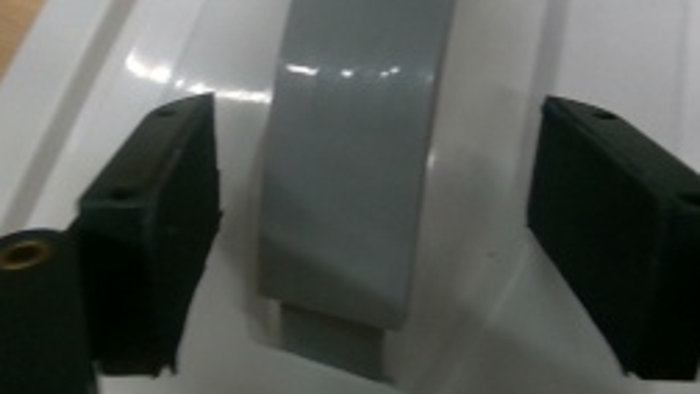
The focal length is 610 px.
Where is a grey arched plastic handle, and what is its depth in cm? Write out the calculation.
Pixel: (362, 45)
Edge pixels: (280, 64), (434, 101)
Span in pixels = sqrt((434 - 280)^2 + (101 - 64)^2) = 158 px
Real span ≈ 2.3 cm
Depth = focal length * real span / span in pixels = 610 * 2.3 / 158 = 8.9 cm
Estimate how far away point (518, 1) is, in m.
0.130
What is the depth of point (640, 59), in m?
0.125
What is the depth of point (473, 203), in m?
0.112
